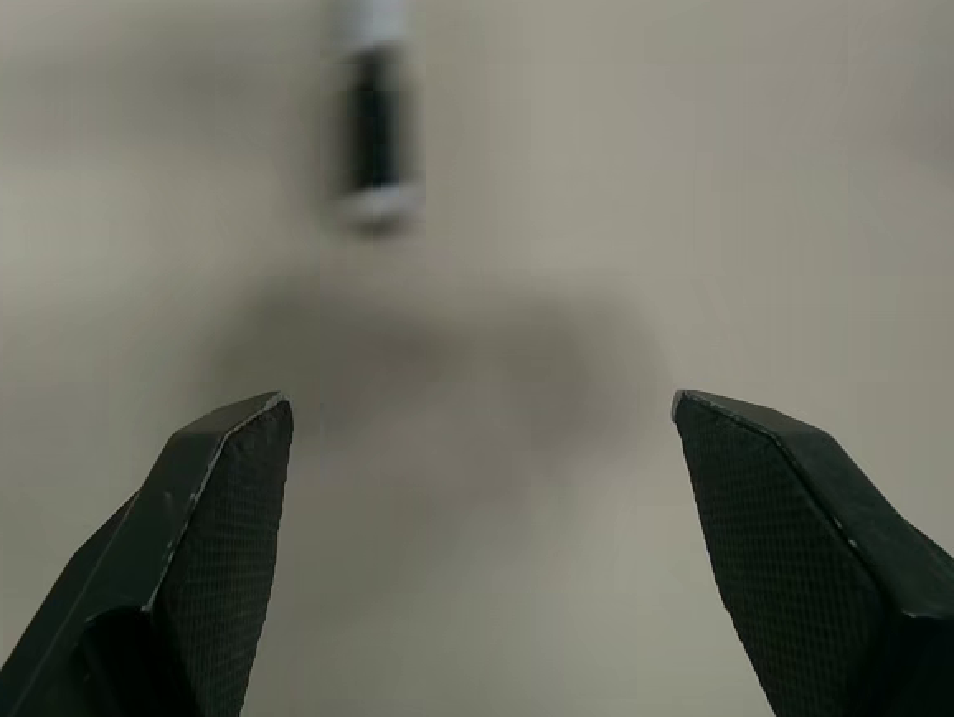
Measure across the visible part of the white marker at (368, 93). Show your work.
Real span ≈ 1.2 cm
Edge pixels: (349, 93), (403, 93)
Span in the image = 403 − 349 = 54 px
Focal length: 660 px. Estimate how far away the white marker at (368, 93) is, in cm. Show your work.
Distance from the camera = focal length × real span ÷ span in the image = 660 × 1.2 ÷ 54 = 14.7 cm
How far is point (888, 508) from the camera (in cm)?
6.6
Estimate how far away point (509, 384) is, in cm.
13.6
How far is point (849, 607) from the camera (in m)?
0.062
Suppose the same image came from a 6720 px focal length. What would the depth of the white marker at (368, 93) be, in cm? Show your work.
Distance from the camera = focal length × real span ÷ span in the image = 6720 × 1.2 ÷ 54 = 149.3 cm
